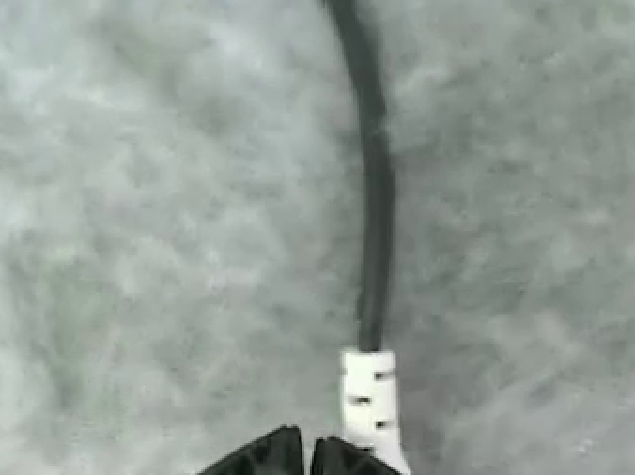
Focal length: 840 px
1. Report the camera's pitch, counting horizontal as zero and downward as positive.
Approx. 77 degrees
